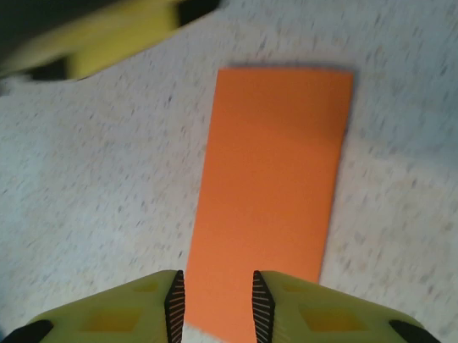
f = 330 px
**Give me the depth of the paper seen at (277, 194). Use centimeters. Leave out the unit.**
22.1

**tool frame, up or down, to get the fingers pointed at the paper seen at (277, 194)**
down

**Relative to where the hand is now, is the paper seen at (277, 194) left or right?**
right

